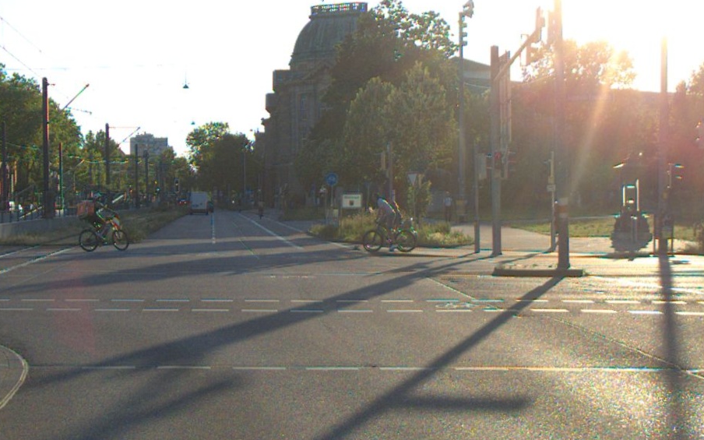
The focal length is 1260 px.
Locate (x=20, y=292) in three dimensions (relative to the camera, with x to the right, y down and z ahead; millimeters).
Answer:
(-5664, 1185, 21170)

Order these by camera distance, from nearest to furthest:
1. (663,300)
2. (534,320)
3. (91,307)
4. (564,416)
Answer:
1. (564,416)
2. (534,320)
3. (91,307)
4. (663,300)

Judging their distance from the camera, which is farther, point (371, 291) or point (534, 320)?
point (371, 291)

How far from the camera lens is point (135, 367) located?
460 inches

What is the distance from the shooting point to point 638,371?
11944 millimetres

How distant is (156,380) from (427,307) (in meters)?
8.23

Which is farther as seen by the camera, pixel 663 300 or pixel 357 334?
pixel 663 300

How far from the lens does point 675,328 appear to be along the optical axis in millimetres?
16124

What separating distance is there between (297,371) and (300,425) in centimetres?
281

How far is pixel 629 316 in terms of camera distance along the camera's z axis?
17594 millimetres

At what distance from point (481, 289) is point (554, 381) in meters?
11.4

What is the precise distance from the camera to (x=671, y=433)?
8785 millimetres

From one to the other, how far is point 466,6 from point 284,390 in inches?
2579

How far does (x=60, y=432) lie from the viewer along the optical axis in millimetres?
8250

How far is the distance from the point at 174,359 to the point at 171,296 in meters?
8.29

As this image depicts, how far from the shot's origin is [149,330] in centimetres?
1495

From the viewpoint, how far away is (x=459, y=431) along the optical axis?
8653 mm

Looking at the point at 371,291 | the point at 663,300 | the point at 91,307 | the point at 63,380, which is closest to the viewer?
the point at 63,380

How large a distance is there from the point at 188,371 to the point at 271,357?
1.59 metres

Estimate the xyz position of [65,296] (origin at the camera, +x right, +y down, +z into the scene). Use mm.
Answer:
(-4756, 1204, 20608)

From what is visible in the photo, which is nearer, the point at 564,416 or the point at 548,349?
the point at 564,416

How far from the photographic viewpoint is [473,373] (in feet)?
38.1

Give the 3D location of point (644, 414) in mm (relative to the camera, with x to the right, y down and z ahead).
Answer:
(2144, 1365, 9479)
